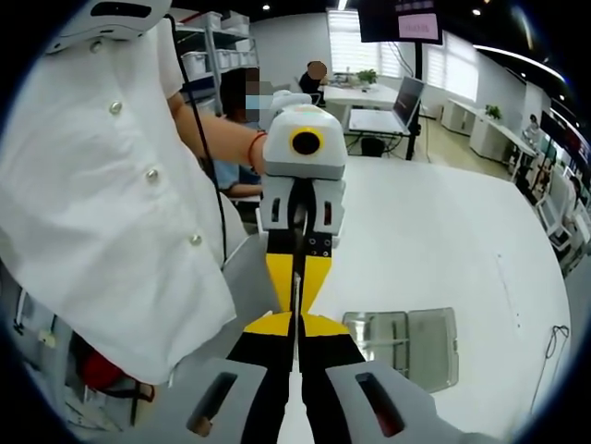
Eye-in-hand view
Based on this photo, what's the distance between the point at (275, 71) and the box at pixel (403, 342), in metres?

roughly 4.736 metres

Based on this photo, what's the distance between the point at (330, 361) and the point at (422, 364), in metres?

roughly 0.314 metres

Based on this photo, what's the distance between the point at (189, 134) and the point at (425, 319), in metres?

roughly 0.517 metres

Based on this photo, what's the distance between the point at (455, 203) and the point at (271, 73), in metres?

roughly 4.463 metres

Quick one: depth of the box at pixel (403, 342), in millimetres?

It's about 257 millimetres away.

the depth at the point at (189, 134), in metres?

Somewhere near 0.256 metres.

